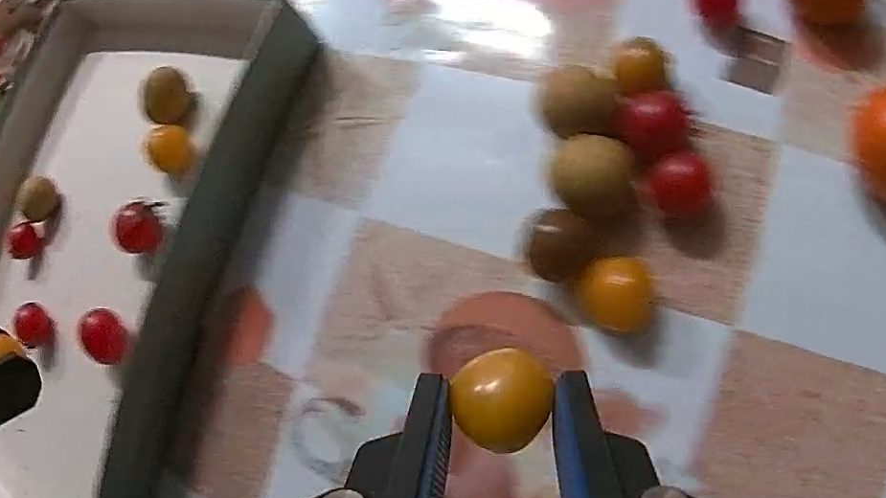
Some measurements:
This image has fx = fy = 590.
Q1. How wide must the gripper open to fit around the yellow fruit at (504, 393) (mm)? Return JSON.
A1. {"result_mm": 21}

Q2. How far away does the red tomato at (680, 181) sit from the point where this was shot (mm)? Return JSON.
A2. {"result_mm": 163}

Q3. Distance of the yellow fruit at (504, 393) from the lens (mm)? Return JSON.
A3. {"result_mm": 112}

